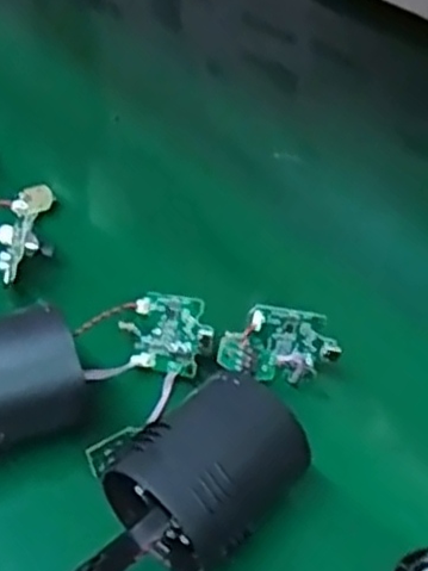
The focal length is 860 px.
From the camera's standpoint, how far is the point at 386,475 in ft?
2.75

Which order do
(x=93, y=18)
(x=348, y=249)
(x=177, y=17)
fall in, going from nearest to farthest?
1. (x=348, y=249)
2. (x=177, y=17)
3. (x=93, y=18)

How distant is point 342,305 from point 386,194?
0.402ft

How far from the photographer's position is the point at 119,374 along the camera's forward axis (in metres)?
0.39

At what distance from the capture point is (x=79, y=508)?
1.399 ft

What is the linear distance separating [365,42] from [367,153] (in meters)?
0.09

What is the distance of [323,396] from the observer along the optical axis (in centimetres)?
83.7

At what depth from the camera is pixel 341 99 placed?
0.72 m

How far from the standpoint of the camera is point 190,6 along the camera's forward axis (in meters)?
0.85

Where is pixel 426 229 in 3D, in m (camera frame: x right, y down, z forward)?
(0.179, -0.046, 0.747)

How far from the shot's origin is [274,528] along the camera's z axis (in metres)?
0.87

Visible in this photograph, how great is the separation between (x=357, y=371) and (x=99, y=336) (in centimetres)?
46.8

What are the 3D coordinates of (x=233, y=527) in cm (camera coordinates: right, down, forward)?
(0.7, 9.2, 32.1)

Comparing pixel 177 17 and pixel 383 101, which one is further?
pixel 177 17

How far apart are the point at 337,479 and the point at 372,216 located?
27.2cm

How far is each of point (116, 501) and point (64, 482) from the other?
7.9 cm

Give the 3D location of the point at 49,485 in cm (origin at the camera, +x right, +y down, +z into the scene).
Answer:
(-7.9, 9.6, 40.2)

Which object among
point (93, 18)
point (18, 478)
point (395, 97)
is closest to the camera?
point (18, 478)

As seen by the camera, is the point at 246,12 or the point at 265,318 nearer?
the point at 265,318

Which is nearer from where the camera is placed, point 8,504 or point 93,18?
point 8,504

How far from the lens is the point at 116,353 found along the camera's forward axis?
0.41 m

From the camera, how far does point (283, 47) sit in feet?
2.85

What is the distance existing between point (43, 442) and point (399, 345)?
0.49 meters
